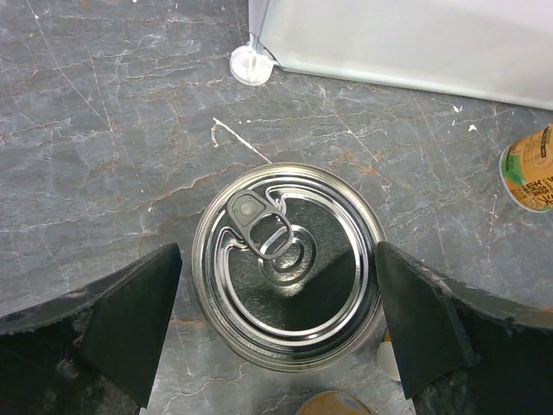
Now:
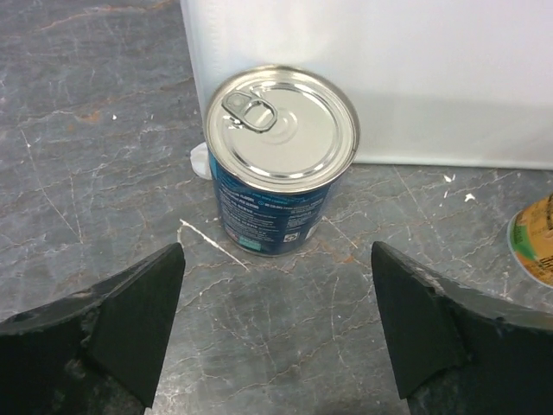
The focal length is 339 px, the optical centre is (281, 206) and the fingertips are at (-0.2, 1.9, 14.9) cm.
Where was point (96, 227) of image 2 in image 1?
[125, 117]
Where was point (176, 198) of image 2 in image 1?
[208, 96]
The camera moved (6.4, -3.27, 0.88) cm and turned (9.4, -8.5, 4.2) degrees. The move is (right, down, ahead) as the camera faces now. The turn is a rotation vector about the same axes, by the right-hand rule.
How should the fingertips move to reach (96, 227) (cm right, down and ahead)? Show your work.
Match in image 1: (125, 117)
Lens distortion: small
Corrected for the turn = (125, 117) rotated by (-9.4, 8.5, -4.2) degrees = (182, 187)
Shift in x = 182 - 96 = 86 px
Pixels from centre = 182 - 281 = -99 px
Depth = (focal length * move right - pixels from centre * move ahead) / shift = (339 * 6.4 - (-99) * 0.88) / 86 = (2169.6 - (-87.12)) / 86 = 2256.72 / 86 = 26.2 cm
Right of the camera: about -14.5 cm
Down from the camera: about 1.6 cm
Offset = (right, down, depth) - fingertips = (-14.5, 1.6, 26.2) - (-0.2, 1.9, 14.9) = (-14.3, -0.3, 11.3) cm
Is that point where the fingertips would close? no
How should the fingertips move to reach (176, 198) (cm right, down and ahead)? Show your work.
Match in image 1: (208, 96)
Lens distortion: small
Corrected for the turn = (208, 96) rotated by (-9.4, 8.5, -4.2) degrees = (256, 160)
Shift in x = 256 - 176 = 80 px
Pixels from centre = 256 - 281 = -25 px
Depth = (focal length * move right - pixels from centre * move ahead) / shift = (339 * 6.4 - (-25) * 0.88) / 80 = (2169.6 - (-22)) / 80 = 2191.6 / 80 = 27.4 cm
Right of the camera = (x - centre x) * depth / focal length = (176 - 281) * 27.4 / 339 = -8.5 cm
Down from the camera = (y - centre y) * depth / focal length = (198 - 206) * 27.4 / 339 = -0.6 cm
Offset = (right, down, depth) - fingertips = (-8.5, -0.6, 27.4) - (-0.2, 1.9, 14.9) = (-8.3, -2.5, 12.5) cm
Is that point where the fingertips would close? no
